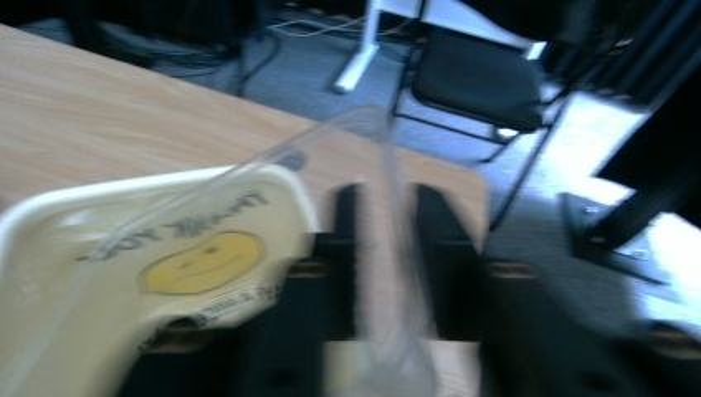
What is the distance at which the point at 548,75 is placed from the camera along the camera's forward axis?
1856 millimetres

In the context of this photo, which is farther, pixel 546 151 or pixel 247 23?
pixel 247 23

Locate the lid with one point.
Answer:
(338, 134)

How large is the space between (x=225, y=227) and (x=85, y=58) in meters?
0.45

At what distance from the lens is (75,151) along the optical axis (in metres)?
0.40

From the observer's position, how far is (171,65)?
156.8 cm

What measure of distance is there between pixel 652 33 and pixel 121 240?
2251 mm

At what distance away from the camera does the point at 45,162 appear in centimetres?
38.6

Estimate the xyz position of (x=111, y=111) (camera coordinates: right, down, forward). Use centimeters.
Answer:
(-30.2, -11.2, 45.2)

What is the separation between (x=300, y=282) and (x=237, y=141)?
412 mm

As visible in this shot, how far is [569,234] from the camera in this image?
1230 millimetres

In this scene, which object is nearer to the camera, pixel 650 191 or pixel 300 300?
pixel 300 300

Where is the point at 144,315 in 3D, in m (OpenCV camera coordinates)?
(-0.159, 0.090, 0.277)

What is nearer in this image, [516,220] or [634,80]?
[516,220]

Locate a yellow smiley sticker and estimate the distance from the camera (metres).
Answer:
(204, 263), 0.272 metres

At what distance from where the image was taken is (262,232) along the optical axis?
26.9cm

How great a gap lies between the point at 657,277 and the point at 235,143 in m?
1.38

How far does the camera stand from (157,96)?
1.590ft

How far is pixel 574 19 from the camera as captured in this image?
71.3 centimetres
